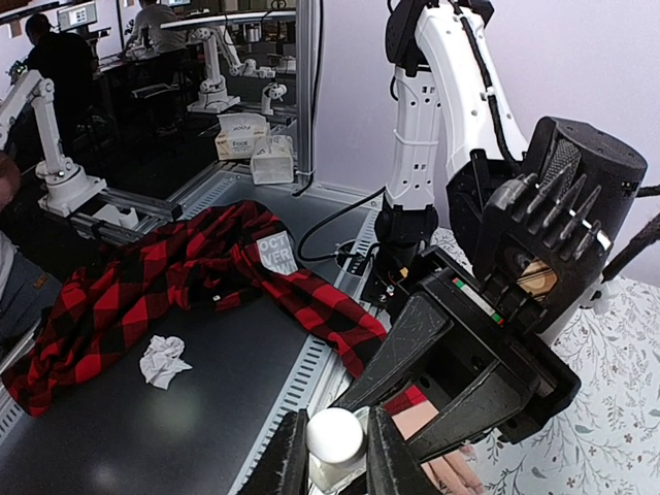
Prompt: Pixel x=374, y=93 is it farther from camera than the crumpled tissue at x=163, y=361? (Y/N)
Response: Y

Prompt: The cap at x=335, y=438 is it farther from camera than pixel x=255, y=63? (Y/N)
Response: N

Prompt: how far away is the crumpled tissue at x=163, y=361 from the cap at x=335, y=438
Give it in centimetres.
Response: around 42.1 centimetres

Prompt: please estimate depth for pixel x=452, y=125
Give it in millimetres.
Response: around 280 millimetres

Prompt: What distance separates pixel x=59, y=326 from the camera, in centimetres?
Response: around 41.5 centimetres

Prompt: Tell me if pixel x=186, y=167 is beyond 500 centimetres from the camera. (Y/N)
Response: N

